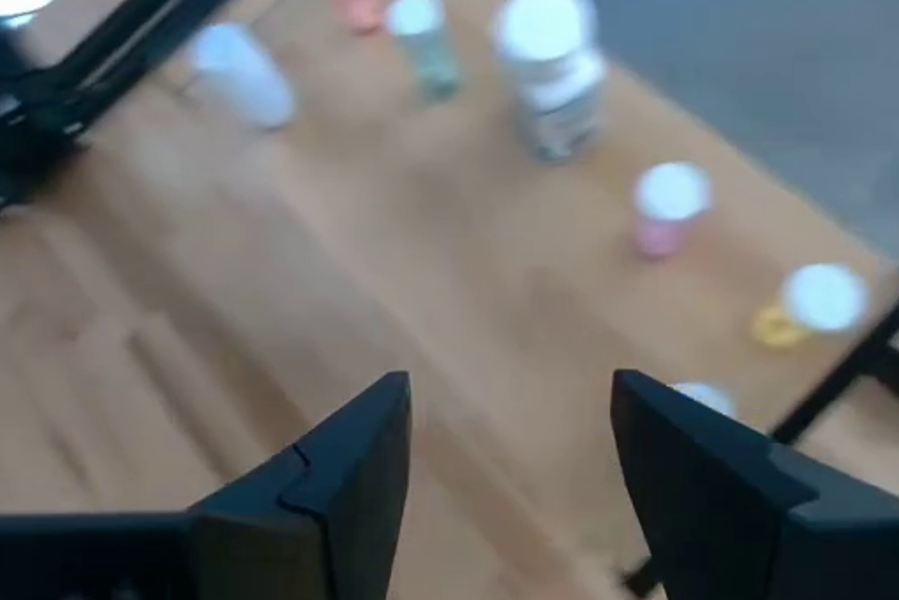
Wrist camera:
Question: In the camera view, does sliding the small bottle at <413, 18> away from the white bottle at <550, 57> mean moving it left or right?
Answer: left

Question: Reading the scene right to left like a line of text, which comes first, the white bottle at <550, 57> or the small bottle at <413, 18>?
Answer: the white bottle

